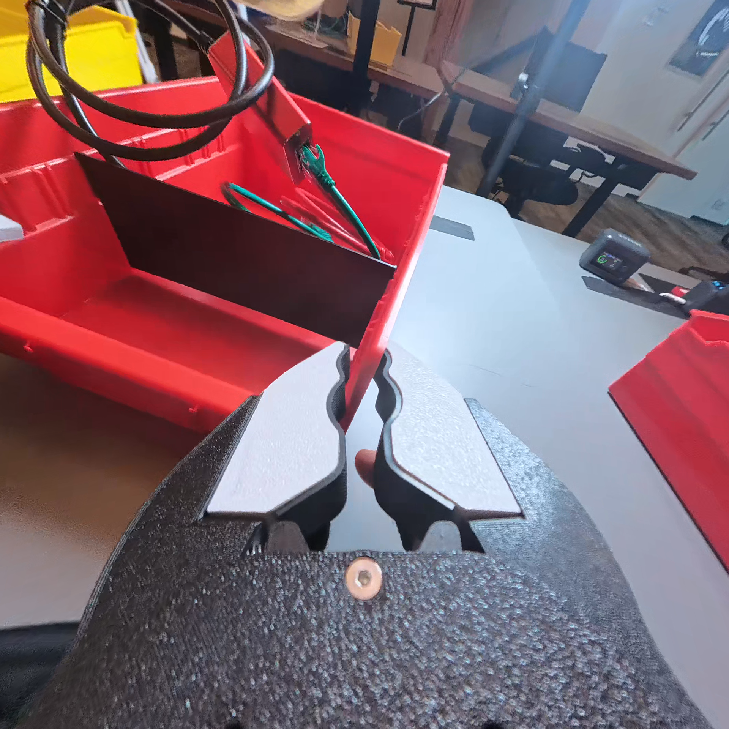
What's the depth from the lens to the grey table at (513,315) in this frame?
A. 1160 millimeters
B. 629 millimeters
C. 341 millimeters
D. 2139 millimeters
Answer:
C.
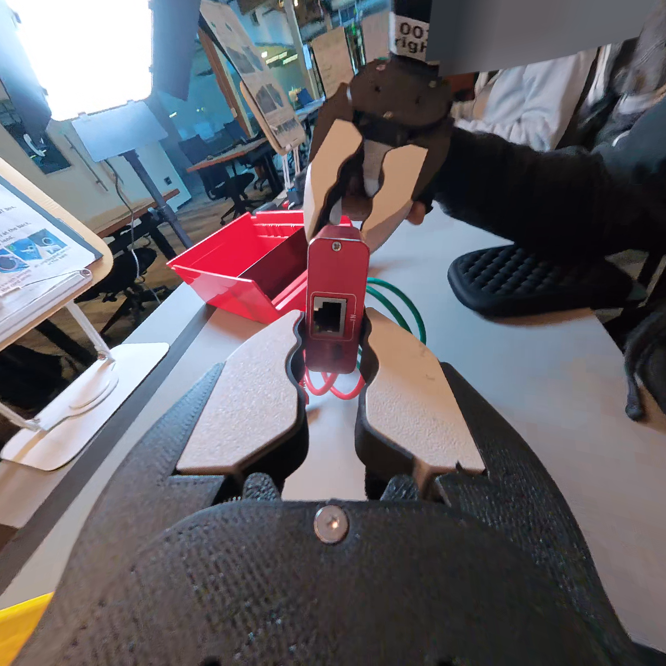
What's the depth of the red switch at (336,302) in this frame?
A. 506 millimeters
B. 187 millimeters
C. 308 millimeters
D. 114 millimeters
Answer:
D.
